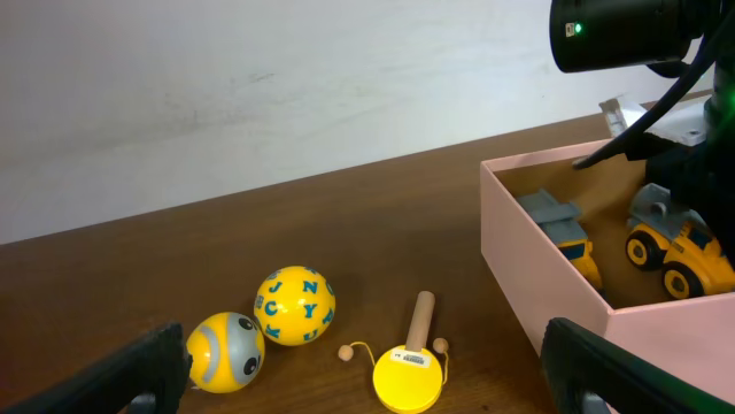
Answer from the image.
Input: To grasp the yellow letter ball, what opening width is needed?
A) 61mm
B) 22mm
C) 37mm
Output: A)
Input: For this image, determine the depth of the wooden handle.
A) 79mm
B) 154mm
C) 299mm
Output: C)
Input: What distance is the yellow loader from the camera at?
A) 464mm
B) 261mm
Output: B)
